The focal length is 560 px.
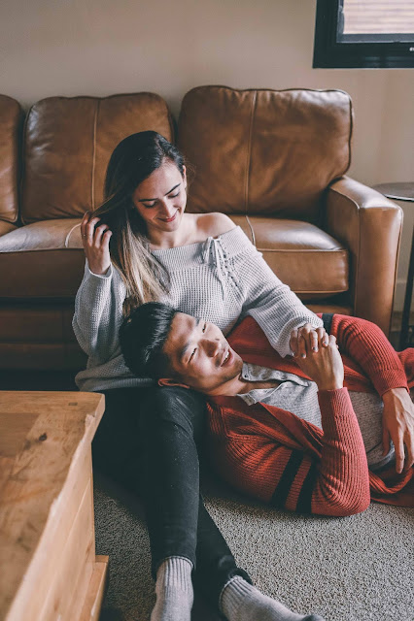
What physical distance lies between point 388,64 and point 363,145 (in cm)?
36

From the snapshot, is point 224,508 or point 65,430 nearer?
point 65,430

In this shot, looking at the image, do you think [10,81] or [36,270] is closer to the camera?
[36,270]

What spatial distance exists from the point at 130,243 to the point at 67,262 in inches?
16.0

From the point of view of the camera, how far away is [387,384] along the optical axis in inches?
54.6

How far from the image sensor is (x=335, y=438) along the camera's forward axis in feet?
4.00

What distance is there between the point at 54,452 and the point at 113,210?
854 millimetres

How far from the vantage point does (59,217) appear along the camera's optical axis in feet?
7.90

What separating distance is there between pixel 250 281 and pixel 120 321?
401mm

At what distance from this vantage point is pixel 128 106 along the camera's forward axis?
7.98 ft

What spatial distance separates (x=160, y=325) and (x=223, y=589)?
59 cm

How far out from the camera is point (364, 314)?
189 centimetres

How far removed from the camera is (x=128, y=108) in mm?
2430

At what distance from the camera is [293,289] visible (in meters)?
1.90

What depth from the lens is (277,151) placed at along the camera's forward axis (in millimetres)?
2346

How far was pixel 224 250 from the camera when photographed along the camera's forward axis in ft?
5.48

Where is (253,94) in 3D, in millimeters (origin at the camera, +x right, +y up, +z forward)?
(199, 934, 2408)

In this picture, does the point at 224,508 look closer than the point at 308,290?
Yes

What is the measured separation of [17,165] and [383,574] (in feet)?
7.13

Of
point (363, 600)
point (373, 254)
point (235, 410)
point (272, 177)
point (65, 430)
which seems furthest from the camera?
point (272, 177)

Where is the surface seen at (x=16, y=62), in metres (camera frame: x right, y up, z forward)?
(-0.90, 1.17, 2.64)

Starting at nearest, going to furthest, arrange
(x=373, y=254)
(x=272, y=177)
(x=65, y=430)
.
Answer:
(x=65, y=430)
(x=373, y=254)
(x=272, y=177)

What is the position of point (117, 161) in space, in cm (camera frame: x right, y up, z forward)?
(-24, 40, 150)
